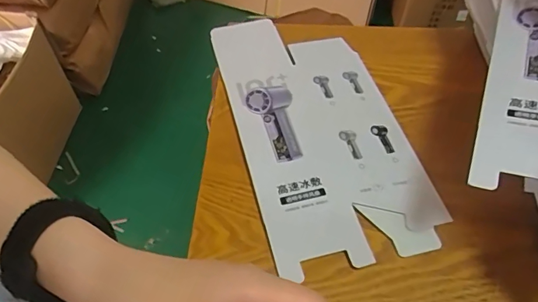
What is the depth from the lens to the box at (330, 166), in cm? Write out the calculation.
Opposite edges: (229, 26), (302, 282)
Physical span across the view: about 23.9 cm
Apparent span = sqrt((302 - 229)^2 + (282 - 26)^2) = 266 px
Focal length: about 450 px
Depth = focal length * physical span / apparent span = 450 * 23.9 / 266 = 40.4 cm
